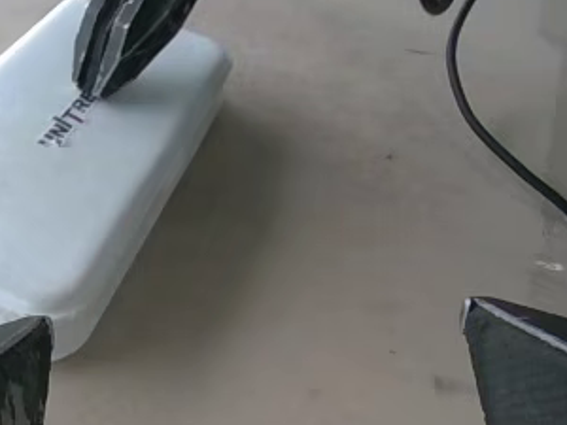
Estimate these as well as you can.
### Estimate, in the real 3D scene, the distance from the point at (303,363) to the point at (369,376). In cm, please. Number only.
2.3

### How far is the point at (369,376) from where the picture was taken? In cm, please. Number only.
25.1

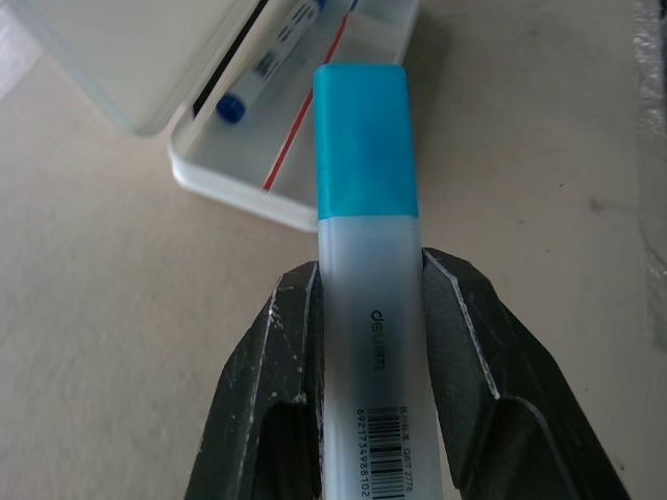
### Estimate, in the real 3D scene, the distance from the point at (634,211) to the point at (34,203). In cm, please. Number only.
29.0

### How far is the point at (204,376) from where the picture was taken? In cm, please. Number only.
15.0

